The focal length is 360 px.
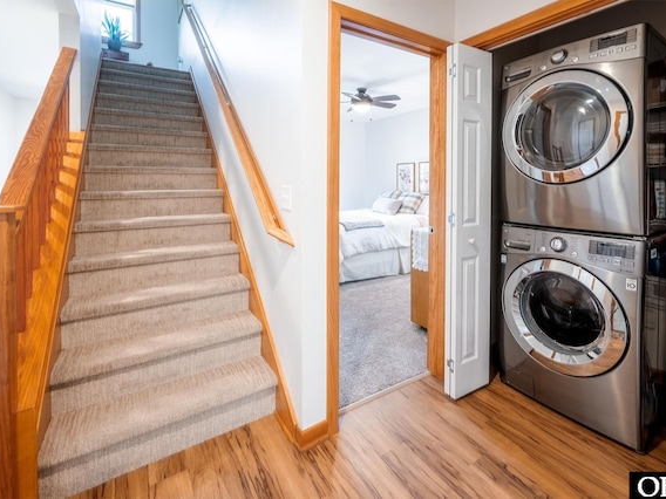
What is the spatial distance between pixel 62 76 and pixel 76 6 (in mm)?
926

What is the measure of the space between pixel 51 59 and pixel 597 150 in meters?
4.23

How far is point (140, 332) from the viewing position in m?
1.97

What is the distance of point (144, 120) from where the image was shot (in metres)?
3.37

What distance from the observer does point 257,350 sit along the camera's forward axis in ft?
6.88

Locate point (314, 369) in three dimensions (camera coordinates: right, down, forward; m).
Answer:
(-0.08, 0.56, 1.69)

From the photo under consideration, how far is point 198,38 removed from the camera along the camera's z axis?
3.57 metres

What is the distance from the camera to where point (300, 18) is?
4.98ft

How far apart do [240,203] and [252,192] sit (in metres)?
0.45

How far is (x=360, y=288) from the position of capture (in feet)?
14.0

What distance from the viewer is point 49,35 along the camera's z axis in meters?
2.78

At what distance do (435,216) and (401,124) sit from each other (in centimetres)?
532

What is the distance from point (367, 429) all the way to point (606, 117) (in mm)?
1827

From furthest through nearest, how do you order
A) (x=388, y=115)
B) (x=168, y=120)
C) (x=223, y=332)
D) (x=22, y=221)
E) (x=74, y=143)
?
(x=388, y=115), (x=168, y=120), (x=74, y=143), (x=223, y=332), (x=22, y=221)

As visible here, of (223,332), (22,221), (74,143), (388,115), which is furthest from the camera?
(388,115)

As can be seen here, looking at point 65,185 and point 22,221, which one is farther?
point 65,185

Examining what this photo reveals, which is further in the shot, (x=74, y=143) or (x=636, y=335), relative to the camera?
(x=74, y=143)

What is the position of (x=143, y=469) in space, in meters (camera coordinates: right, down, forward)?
(-0.81, 0.94, 1.57)

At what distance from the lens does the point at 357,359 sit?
8.28 ft

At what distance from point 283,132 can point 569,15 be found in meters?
1.38

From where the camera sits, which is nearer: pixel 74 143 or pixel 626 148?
pixel 626 148

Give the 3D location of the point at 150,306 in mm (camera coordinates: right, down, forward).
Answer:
(-989, 309, 2002)

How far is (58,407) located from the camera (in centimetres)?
160
